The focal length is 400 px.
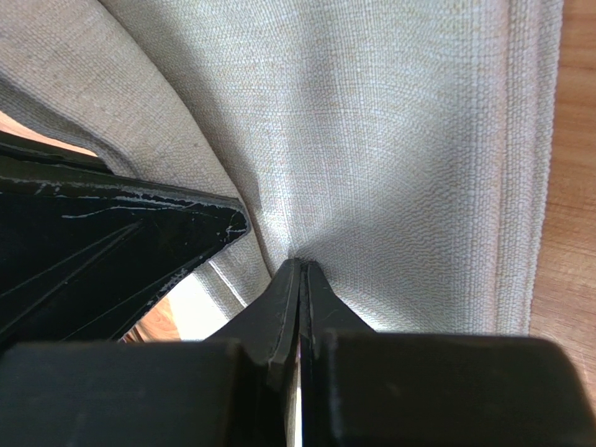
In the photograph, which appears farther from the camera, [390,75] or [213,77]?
[213,77]

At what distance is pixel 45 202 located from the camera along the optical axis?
9.3 cm

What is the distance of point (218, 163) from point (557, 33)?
3.84 inches

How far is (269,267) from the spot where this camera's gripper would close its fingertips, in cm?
1.4

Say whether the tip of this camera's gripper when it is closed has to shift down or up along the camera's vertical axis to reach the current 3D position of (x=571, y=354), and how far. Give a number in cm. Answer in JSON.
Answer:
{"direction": "down", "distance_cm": 2.0}

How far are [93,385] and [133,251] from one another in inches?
3.36

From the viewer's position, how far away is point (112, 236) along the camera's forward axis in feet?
0.351

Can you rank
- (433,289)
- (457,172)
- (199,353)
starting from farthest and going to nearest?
1. (433,289)
2. (457,172)
3. (199,353)

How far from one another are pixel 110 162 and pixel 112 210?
0.058 feet

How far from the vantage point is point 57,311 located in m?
0.105

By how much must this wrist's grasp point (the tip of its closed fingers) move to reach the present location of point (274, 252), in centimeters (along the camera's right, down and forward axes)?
(-0.9, -0.6, 0.1)

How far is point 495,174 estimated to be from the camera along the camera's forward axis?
0.296 ft

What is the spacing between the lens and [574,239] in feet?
0.313

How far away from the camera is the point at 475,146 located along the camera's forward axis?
0.293 ft

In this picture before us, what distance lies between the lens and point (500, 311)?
108mm

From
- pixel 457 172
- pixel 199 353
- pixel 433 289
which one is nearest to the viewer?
pixel 199 353

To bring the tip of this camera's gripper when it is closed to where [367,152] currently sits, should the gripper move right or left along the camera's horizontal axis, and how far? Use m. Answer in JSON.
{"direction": "right", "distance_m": 0.019}

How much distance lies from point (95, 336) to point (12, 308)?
0.079 feet

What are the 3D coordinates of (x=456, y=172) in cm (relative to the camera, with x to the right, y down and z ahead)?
(3.8, -1.2, 9.5)

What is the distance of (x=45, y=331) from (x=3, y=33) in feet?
0.246

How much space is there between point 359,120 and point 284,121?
2.4 cm

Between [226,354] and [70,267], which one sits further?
[70,267]

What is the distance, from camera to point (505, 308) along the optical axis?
0.107 meters

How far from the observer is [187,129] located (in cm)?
12.6

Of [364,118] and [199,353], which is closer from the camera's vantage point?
[199,353]

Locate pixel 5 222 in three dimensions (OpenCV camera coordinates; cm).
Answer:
(-6.6, 0.0, 9.0)

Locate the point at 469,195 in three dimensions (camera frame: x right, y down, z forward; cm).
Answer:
(4.1, -0.7, 9.5)
